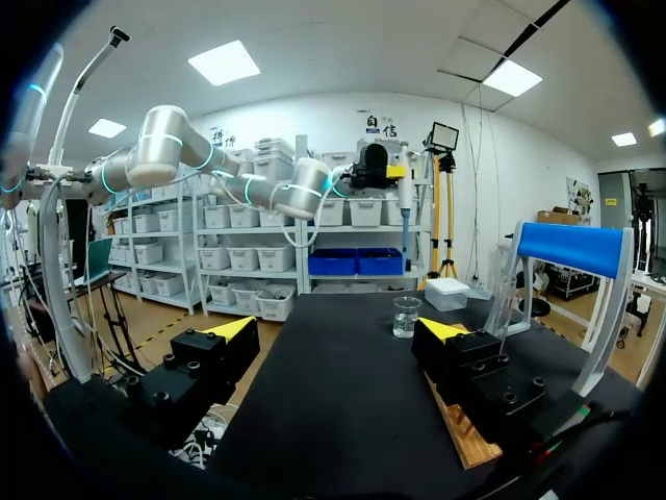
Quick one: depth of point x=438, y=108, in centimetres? Looks like 221.2 cm.
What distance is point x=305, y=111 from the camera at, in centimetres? 230.2 cm, roughly.
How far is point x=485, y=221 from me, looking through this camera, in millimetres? About 2302 mm from the camera.
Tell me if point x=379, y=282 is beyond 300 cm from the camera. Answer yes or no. no
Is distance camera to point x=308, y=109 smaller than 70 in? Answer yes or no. no
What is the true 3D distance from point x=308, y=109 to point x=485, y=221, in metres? About 2.582 m.
